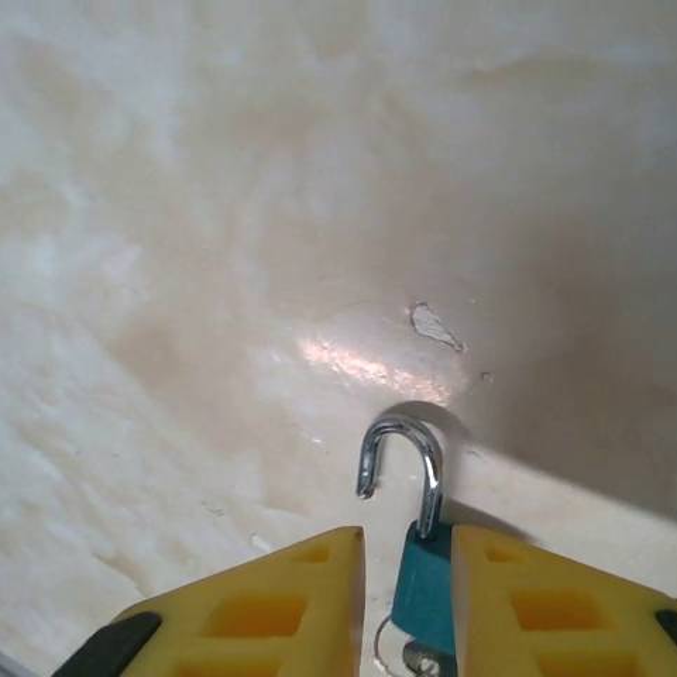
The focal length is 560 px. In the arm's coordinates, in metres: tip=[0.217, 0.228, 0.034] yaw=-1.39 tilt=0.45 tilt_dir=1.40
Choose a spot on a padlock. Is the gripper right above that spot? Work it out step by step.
Padlock: pixel (423, 591)
Where the gripper would land: (458, 479)
Gap right in the picture: about -0.004 m
Gap up in the picture: about -0.022 m
Picture right, in the arm's axes = (cos(yaw), sin(yaw)) = (cos(-1.39), sin(-1.39)) = (0.180, -0.984)
Picture up, in the arm's axes = (-sin(yaw), cos(yaw)) = (0.984, 0.180)
Move = gap right * picture right + gap up * picture up = -0.004 * (0.180, -0.984) + (-0.022) * (0.984, 0.180) = (-0.022, 0.000) m
Target = tip + move = (0.217, 0.228) + (-0.022, 0.000) = (0.195, 0.228) m
Distance to move = sqrt((-0.022)^2 + 0.000^2) = 0.022 m
Lined up (within 0.02 m)? 0.022 >= 0.02, so no
